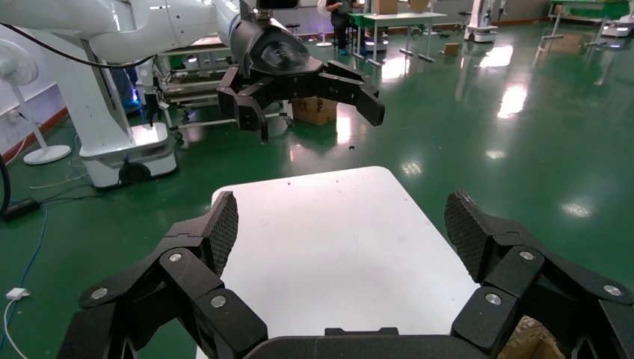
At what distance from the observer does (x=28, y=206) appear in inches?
82.42

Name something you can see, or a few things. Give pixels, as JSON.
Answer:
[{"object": "table", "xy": [329, 247]}]

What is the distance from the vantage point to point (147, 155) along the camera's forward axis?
2.30 meters
